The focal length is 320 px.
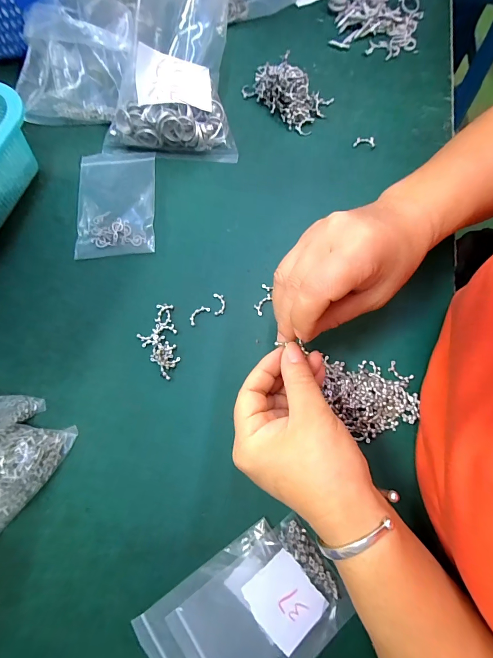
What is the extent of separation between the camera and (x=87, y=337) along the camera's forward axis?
29.8 cm

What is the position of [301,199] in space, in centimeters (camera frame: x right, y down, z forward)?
(5.7, -13.5, 33.2)

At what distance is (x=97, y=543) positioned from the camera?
0.839 ft

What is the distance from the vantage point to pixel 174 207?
0.327 meters

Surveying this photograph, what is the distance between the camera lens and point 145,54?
0.305 meters

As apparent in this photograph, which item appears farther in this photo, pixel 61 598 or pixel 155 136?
pixel 155 136

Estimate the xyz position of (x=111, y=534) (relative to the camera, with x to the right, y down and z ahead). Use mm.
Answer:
(-109, 166, 257)

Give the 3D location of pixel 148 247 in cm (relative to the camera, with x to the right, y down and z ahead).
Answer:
(-9.7, -8.1, 31.6)

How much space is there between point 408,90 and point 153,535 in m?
0.510

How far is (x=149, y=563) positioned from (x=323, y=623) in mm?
137

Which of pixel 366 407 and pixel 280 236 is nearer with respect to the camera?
pixel 366 407

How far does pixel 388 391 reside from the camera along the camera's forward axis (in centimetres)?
26.5

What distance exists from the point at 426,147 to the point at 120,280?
0.348m

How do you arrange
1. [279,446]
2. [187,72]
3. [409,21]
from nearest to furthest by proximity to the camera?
1. [279,446]
2. [187,72]
3. [409,21]

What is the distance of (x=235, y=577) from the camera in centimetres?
24.3

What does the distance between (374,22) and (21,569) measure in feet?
2.120

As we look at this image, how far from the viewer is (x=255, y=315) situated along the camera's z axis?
0.298 m

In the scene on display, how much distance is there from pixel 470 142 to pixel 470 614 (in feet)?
1.002

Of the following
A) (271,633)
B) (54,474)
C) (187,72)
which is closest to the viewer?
(271,633)

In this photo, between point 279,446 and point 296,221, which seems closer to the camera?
point 279,446

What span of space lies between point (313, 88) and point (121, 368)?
1.219 feet

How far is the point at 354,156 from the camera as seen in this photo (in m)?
0.339

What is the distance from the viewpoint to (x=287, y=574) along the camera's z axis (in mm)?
238
